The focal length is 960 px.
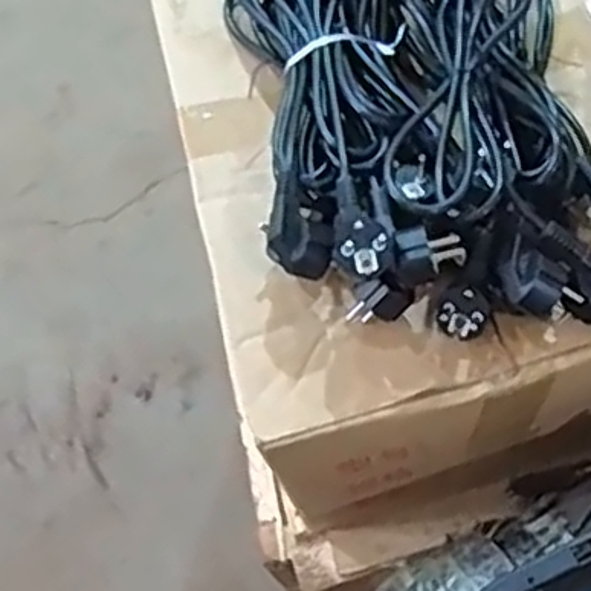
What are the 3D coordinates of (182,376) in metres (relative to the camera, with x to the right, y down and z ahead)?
(-0.191, 0.137, 1.678)

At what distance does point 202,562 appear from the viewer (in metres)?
1.527

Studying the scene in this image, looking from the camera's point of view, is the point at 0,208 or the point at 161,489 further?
the point at 0,208

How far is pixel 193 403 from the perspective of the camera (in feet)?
5.404

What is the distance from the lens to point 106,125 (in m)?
1.920

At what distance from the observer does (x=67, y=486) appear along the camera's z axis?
1.651 meters

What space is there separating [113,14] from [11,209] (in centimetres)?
49.3

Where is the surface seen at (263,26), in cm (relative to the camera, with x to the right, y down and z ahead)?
(-2.5, -21.2, 75.1)

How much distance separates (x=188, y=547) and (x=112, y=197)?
0.683m

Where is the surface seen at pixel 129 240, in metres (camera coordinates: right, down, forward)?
(-0.306, -0.104, 1.817)

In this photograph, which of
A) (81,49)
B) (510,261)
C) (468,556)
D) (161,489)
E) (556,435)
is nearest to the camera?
(510,261)

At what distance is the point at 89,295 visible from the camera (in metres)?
1.784

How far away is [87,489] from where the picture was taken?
1.643 m

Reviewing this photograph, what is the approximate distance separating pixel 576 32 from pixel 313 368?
0.334 metres

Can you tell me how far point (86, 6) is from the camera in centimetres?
207.2

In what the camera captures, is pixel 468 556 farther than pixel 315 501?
No

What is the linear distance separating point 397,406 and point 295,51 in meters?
0.271

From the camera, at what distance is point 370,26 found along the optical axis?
70.6 centimetres

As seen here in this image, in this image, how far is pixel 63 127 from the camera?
6.347 ft

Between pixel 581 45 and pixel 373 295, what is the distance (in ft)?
0.899

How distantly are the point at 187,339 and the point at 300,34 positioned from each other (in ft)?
3.492

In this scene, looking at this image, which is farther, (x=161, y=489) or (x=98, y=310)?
(x=98, y=310)

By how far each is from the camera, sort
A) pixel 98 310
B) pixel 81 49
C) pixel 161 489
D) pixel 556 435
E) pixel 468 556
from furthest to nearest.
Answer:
pixel 81 49 → pixel 98 310 → pixel 161 489 → pixel 556 435 → pixel 468 556
